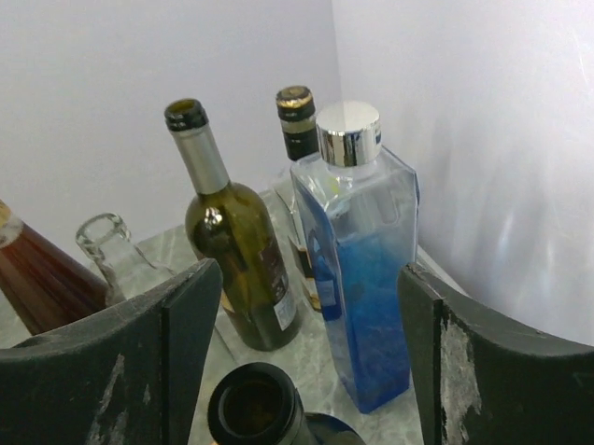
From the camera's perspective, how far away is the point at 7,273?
0.951 feet

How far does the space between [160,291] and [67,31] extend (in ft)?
1.54

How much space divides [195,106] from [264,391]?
214 mm

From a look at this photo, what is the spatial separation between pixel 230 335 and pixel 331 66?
0.41 meters

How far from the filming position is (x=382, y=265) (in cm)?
25.1

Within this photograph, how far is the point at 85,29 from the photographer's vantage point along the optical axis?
466 millimetres

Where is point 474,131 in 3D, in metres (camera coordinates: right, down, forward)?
(0.177, -0.091, 0.389)

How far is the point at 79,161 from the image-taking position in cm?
54.9

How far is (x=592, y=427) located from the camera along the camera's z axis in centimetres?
4.4

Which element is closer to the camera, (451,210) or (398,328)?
(398,328)

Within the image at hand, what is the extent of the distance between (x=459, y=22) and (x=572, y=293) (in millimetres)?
267

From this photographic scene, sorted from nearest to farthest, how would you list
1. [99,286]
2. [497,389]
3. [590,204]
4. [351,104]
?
[497,389]
[351,104]
[590,204]
[99,286]

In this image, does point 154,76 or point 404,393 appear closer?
point 404,393

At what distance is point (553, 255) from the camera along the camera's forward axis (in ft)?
1.17

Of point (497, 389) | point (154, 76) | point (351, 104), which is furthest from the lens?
point (154, 76)

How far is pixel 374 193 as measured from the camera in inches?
8.79

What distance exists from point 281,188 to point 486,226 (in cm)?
23.4

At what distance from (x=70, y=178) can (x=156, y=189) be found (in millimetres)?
110

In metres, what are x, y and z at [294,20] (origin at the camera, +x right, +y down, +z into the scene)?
(-0.003, -0.275, 0.548)

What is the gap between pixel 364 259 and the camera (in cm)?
24.3

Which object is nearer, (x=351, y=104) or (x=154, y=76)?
(x=351, y=104)

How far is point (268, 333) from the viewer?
17.43 inches

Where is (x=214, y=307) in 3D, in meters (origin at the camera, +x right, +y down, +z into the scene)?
(-0.029, 0.030, 0.144)
